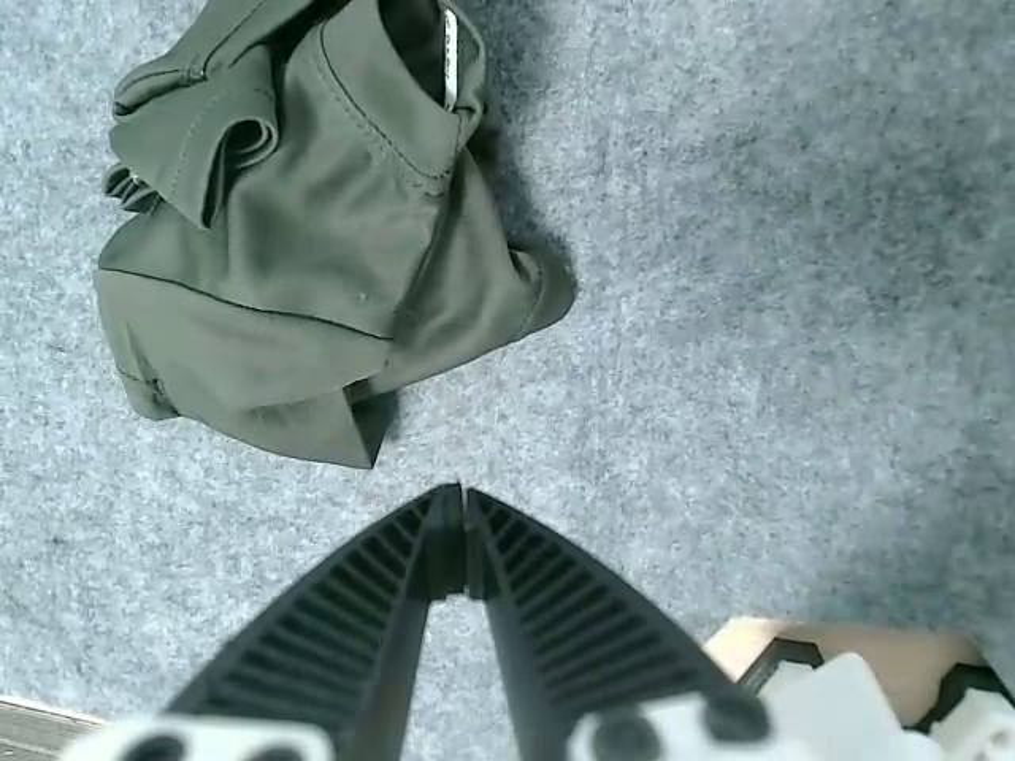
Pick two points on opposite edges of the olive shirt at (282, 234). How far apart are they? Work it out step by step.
Actual size ≈ 13.0 cm
Endpoints: (114, 234), (505, 234)
Size in pixels = 505 − 114 = 391 px
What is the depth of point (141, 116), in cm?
21.0
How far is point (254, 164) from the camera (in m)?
0.196
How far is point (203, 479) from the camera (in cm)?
28.2
